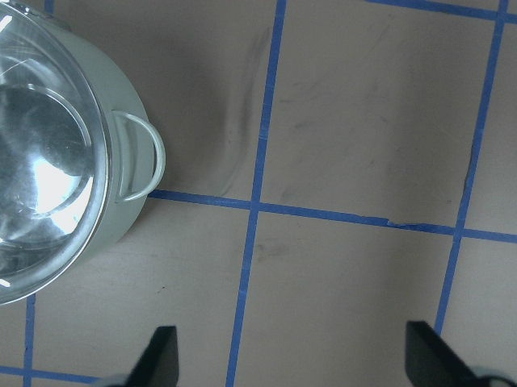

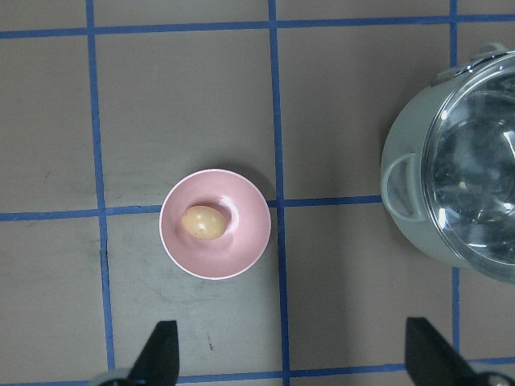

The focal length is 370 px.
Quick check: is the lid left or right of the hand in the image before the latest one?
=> left
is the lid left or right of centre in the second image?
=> right
